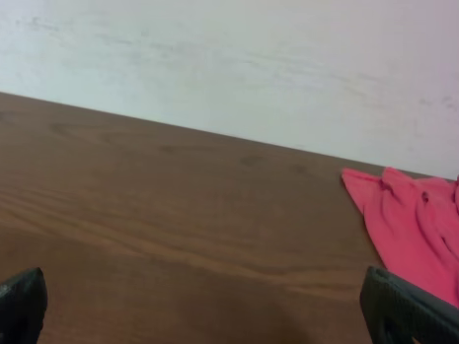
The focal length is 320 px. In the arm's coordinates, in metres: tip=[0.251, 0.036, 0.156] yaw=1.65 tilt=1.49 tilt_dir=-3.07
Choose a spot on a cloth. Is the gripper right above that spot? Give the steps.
Cloth: at (446, 241)
Where the gripper would land: below the picture
Error right in the picture: about 0.316 m
Error up in the picture: about 0.237 m
Picture right, in the arm's axes = (cos(yaw), sin(yaw)) = (cos(1.65), sin(1.65)) = (-0.079, 0.997)
Picture up, in the arm's axes = (-sin(yaw), cos(yaw)) = (-0.997, -0.079)
Move = error right * picture right + error up * picture up = 0.316 * (-0.079, 0.997) + 0.237 * (-0.997, -0.079) = (-0.261, 0.296) m
Goal = tip + move = (0.251, 0.036) + (-0.261, 0.296) = (-0.010, 0.332) m
Distance to move = sqrt((-0.261)^2 + 0.296^2) = 0.395 m
Lined up (within 0.02 m)? 0.395 >= 0.02, so no
